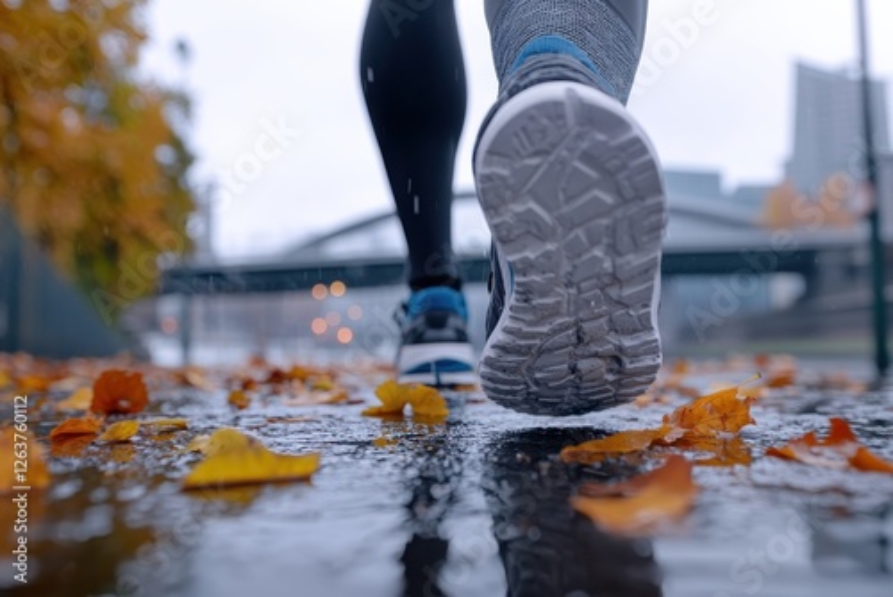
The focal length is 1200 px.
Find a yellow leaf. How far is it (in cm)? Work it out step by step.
Position in the image: (250, 467)
Endpoints: (186, 476), (318, 462)
Apparent size = √((318 − 186)² + (476 − 462)²) = 133 px
Actual size ≈ 8.0 cm
Distance = focal length × actual size ÷ apparent size = 1200 × 8.0 ÷ 133 = 72.2 cm
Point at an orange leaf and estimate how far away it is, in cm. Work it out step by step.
Position in the image: (640, 499)
Endpoints: (579, 512), (695, 485)
Apparent size = √((695 − 579)² + (512 − 485)²) = 119 px
Actual size ≈ 6.6 cm
Distance = focal length × actual size ÷ apparent size = 1200 × 6.6 ÷ 119 = 66.6 cm
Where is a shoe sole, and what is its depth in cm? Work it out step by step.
Position in the image: (572, 251)
Endpoints: (565, 83), (575, 412)
Apparent size = √((575 − 565)² + (412 − 83)²) = 329 px
Actual size ≈ 22.3 cm
Distance = focal length × actual size ÷ apparent size = 1200 × 22.3 ÷ 329 = 81.3 cm
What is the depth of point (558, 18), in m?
0.903
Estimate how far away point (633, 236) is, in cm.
81.7
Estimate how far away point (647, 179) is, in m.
0.810
